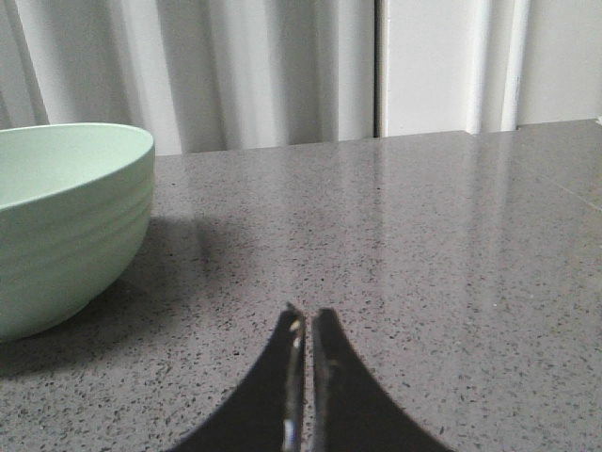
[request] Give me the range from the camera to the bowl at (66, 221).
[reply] About 0.220 meters from the camera.
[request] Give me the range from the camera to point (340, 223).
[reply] About 0.393 meters from the camera.
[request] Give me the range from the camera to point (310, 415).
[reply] About 0.103 meters from the camera.
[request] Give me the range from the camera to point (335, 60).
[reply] About 0.612 meters from the camera.
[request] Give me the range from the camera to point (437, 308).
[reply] About 0.272 meters from the camera.
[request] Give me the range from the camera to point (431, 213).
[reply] About 0.399 meters from the camera.
